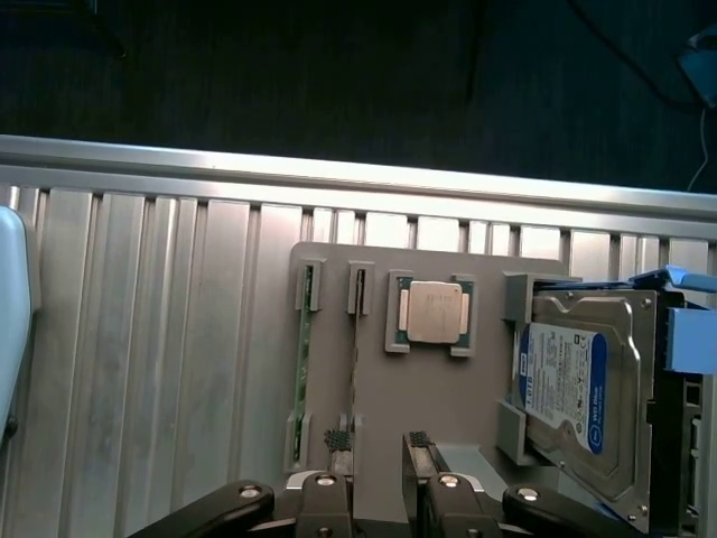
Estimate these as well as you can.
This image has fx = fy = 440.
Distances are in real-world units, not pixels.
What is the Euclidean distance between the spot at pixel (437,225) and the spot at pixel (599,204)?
0.13 m
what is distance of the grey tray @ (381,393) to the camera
0.32 m
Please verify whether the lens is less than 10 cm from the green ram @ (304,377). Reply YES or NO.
NO
